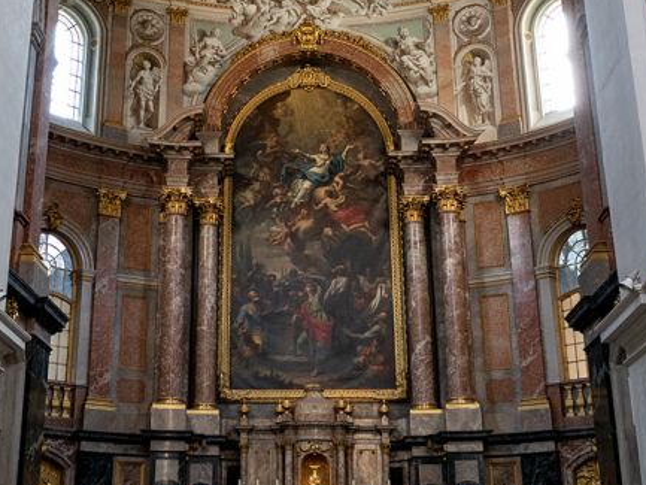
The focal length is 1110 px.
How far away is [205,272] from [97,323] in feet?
7.60

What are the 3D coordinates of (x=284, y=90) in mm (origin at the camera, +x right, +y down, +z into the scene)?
(-816, -3187, 22938)

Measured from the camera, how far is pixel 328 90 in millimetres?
23054

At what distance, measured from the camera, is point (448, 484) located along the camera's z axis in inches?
805

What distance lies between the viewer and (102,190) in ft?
70.7

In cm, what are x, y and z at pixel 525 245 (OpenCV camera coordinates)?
(391, 4, 2175)

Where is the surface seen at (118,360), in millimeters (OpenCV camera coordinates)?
(-3876, 2218, 20954)

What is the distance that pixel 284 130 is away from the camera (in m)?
23.1

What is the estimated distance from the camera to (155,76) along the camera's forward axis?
74.6 feet

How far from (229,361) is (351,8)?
7.93 meters

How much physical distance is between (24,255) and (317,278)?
922cm

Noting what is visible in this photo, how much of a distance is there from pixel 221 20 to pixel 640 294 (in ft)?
53.0

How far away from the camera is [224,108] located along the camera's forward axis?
22.5m

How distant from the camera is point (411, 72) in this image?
23030 millimetres

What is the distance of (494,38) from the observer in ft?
74.6

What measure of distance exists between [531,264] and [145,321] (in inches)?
297

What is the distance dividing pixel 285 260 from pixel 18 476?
9.84 m

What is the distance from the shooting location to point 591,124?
46.6 ft
